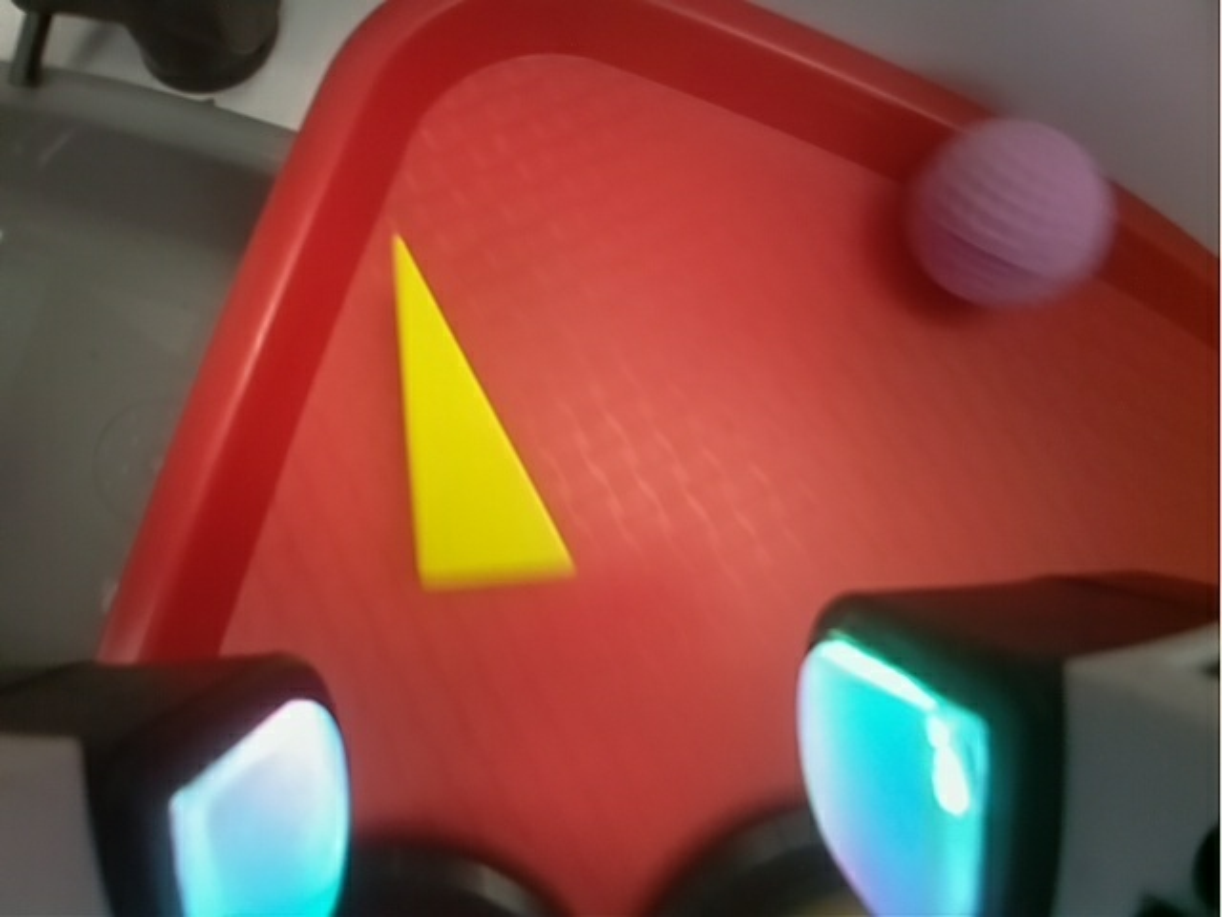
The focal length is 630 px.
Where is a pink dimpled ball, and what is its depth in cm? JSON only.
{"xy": [1011, 213], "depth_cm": 12.2}
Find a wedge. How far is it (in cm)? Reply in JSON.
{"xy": [461, 461], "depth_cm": 10.5}
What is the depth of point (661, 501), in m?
0.139
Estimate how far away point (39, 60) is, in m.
0.138
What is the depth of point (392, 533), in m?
0.132
